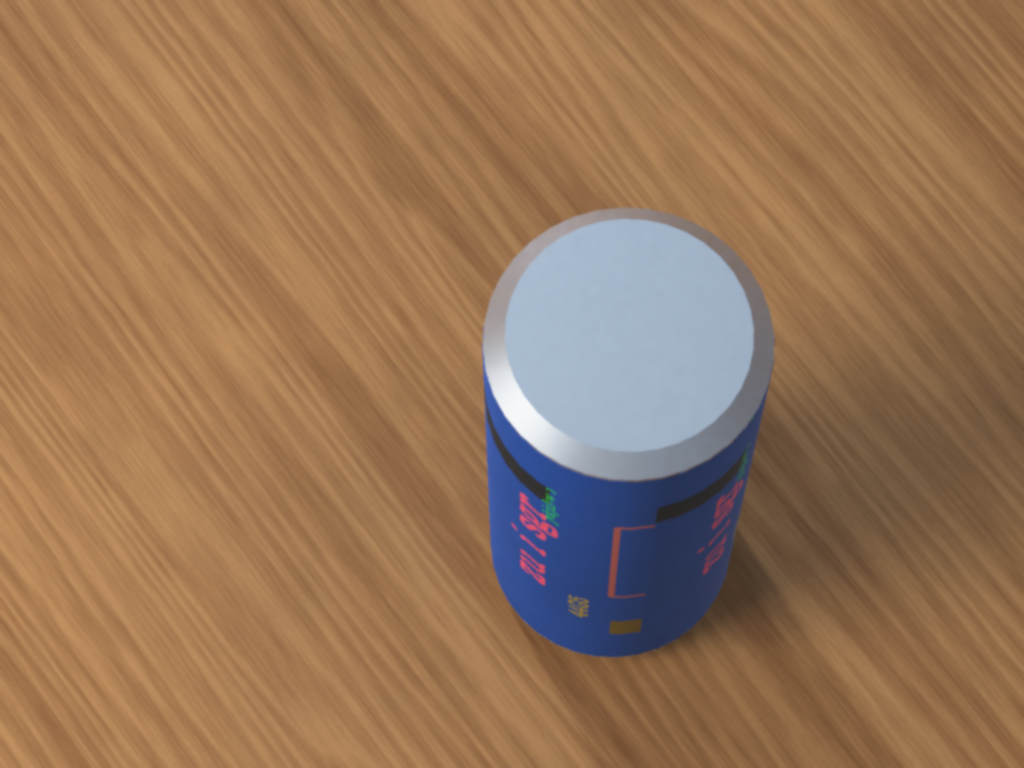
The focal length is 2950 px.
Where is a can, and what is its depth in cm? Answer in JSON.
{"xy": [621, 425], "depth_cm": 52.6}
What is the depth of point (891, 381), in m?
0.671
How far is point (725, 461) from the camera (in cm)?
53.8
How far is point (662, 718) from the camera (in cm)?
64.5
